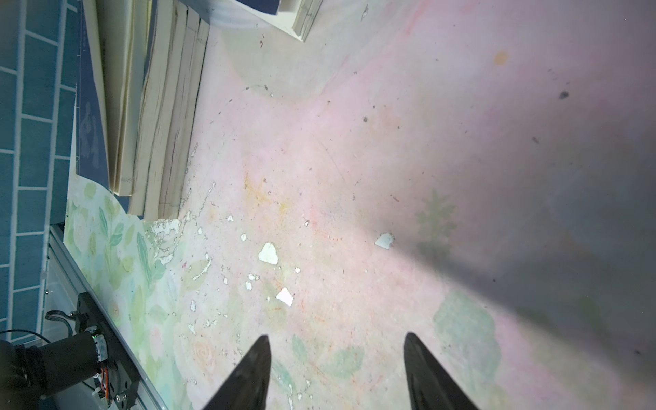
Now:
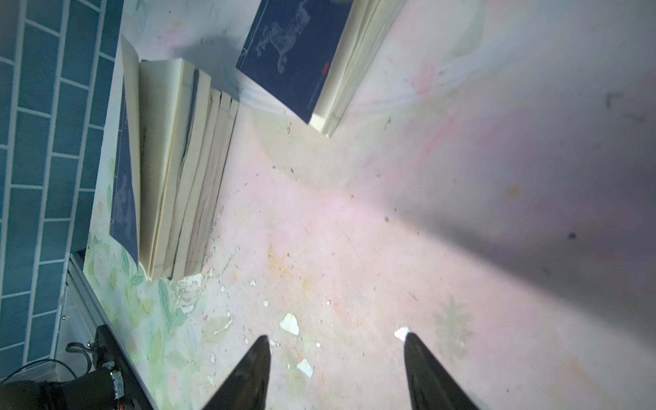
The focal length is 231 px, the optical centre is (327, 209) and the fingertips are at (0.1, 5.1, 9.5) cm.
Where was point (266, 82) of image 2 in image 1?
out of view
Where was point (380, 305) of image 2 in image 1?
[359, 215]
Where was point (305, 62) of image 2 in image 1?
out of view
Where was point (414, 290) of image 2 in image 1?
[395, 191]
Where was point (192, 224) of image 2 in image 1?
[163, 159]
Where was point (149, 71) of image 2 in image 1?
out of view
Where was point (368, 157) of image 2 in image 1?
[344, 54]
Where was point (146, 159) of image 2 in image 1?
[108, 73]
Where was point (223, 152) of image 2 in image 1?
[194, 82]
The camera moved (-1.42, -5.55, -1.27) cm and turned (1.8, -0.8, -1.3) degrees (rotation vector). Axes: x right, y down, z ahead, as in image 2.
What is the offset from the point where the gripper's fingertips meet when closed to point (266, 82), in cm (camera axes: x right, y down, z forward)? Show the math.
Same point in image 1: out of view, so can't triangulate
Depth by eye ~ 20.2 cm
Right of the camera ~ -5.4 cm
Down from the camera ~ -10.4 cm
Offset = (right, down, depth) - fingertips = (-5.4, -10.4, 20.2) - (0.1, 5.1, 9.5) = (-5.5, -15.5, 10.7) cm
Between the fingers? no
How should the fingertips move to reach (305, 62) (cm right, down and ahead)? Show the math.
Same point in image 1: out of view, so can't triangulate
Depth by eye ~ 17.8 cm
Right of the camera ~ -1.7 cm
Down from the camera ~ -10.6 cm
Offset = (right, down, depth) - fingertips = (-1.7, -10.6, 17.8) - (0.1, 5.1, 9.5) = (-1.8, -15.7, 8.3) cm
Between the fingers? no
